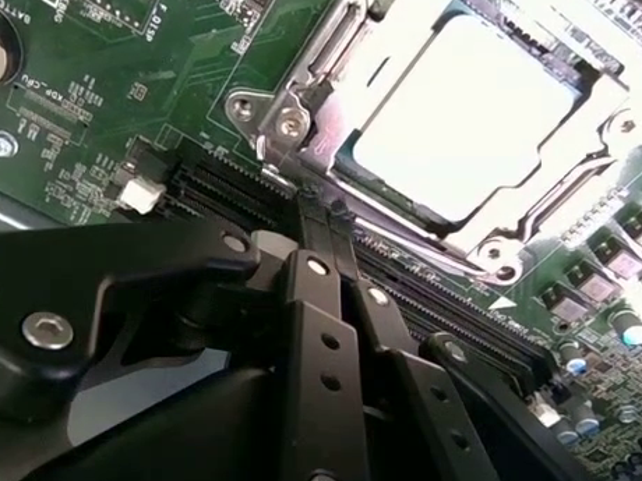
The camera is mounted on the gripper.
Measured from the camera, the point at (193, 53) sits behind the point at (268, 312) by 2.7 cm.
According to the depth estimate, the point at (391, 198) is 15.7 cm from the camera.
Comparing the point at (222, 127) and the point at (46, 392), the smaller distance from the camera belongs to the point at (46, 392).
